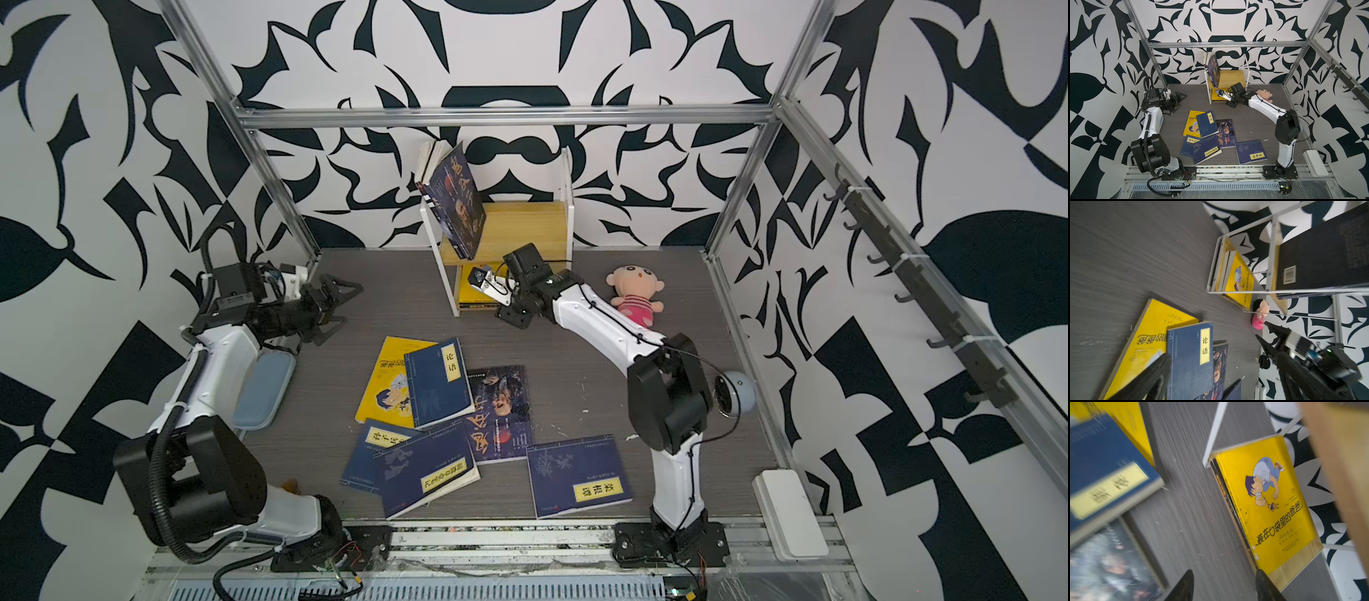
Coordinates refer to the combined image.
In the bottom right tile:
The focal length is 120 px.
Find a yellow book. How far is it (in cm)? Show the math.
Location: (1265, 510)
Opposite edges: (1244, 444), (1285, 561)
Size in the image = sqrt((1285 - 1244)**2 + (561 - 444)**2) = 124 px
Real size ~ 21.8 cm
Depth = focal length * real size / size in the image = 120 * 21.8 / 124 = 21.1 cm
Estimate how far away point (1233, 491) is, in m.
0.206
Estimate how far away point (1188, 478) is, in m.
0.243
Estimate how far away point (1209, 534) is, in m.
0.243
